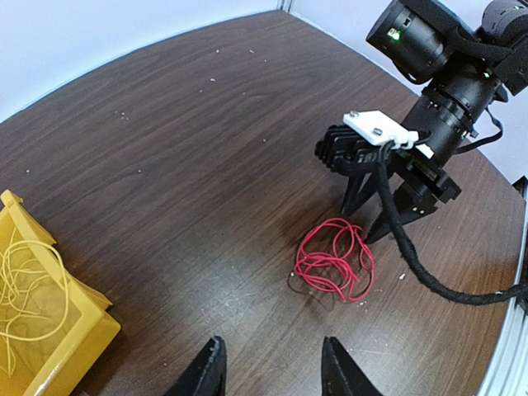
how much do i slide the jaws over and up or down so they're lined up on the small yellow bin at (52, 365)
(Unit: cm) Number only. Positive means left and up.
13.2, -4.6
